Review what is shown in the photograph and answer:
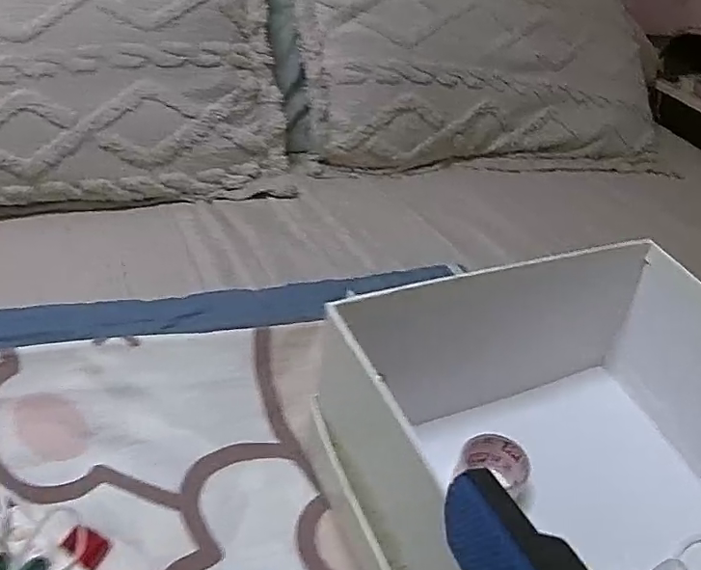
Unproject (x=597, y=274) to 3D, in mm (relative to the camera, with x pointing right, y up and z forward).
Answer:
(170, 9, 381)

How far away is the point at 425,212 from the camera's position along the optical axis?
0.68m

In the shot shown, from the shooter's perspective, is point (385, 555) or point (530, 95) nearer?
point (385, 555)

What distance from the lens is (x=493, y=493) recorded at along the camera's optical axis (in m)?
0.10

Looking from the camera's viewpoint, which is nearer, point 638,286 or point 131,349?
point 131,349

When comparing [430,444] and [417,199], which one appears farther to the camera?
[417,199]

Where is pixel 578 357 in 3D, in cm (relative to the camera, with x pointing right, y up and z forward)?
(17.6, -5.2, 42.8)

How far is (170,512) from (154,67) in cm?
47.6

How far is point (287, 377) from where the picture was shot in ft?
1.25

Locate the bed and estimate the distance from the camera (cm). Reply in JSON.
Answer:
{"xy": [318, 229], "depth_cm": 62.1}

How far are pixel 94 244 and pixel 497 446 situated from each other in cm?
42.0

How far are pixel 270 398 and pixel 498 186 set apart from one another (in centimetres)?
51.0

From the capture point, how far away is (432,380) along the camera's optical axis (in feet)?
1.20

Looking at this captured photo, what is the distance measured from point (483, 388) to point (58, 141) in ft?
1.56

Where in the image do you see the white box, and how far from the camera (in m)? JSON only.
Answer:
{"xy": [375, 422], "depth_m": 0.254}

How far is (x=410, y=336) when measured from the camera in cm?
33.1

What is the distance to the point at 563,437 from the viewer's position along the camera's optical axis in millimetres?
388

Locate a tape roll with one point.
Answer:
(496, 461)

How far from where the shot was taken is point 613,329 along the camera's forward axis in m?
0.43

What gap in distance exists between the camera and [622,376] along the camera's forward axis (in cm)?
43.6
